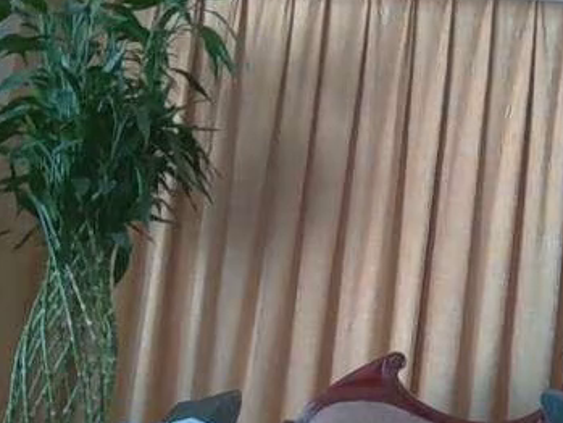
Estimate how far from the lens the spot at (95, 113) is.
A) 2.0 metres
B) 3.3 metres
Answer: A) 2.0 metres
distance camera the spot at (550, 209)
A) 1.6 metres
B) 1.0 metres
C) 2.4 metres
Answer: C) 2.4 metres
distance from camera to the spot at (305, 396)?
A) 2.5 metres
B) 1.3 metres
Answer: A) 2.5 metres
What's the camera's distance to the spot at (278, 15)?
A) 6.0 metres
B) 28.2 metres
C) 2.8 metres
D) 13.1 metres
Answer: C) 2.8 metres
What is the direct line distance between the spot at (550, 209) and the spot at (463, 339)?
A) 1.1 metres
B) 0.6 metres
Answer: B) 0.6 metres
